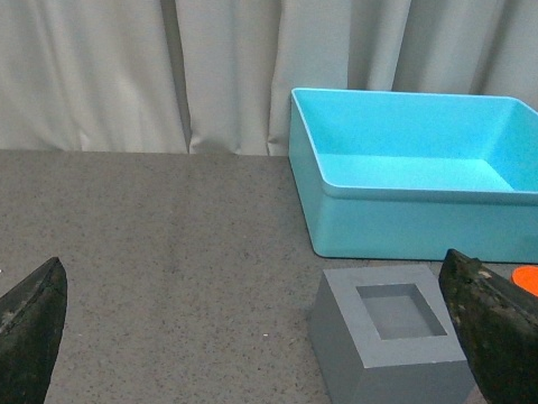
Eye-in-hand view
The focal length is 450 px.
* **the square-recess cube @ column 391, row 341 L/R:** Right.
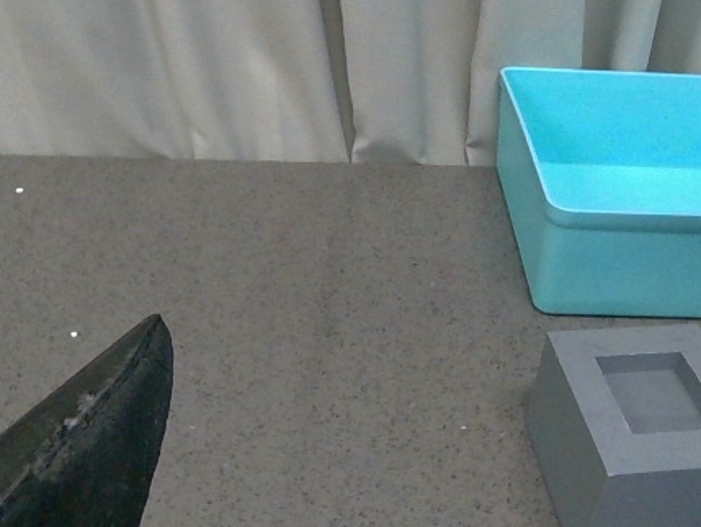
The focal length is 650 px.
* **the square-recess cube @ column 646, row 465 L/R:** Right.
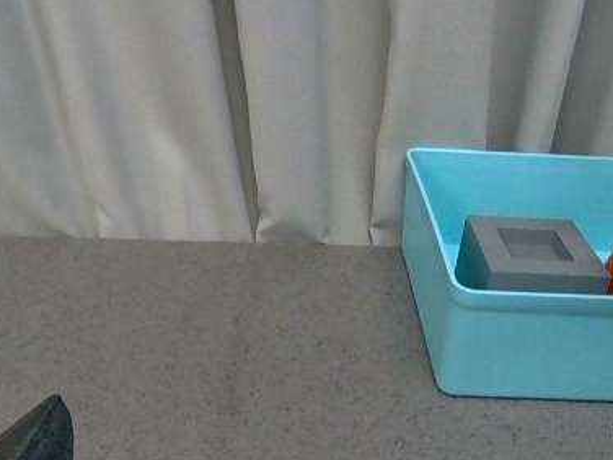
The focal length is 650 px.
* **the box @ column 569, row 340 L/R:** Right.
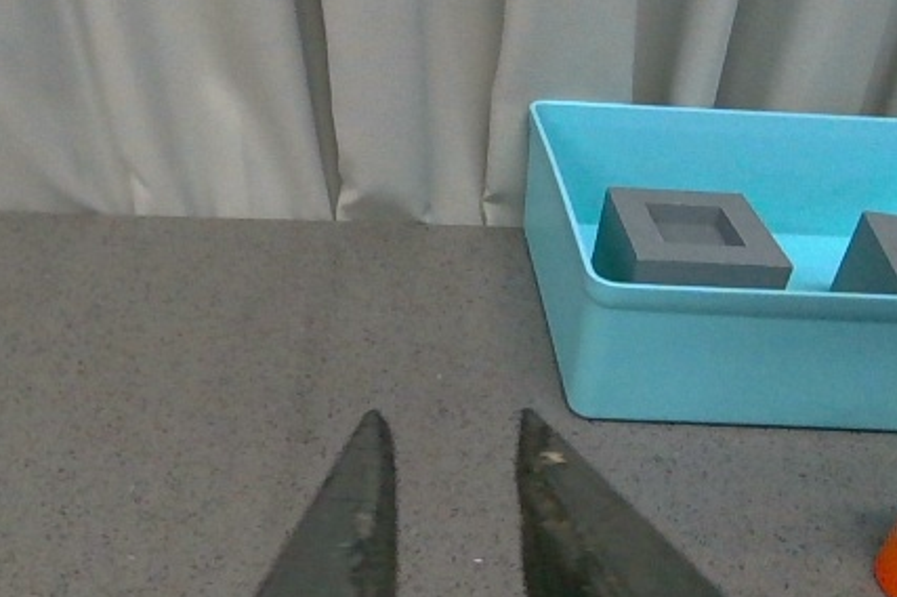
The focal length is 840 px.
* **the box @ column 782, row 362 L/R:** Right.
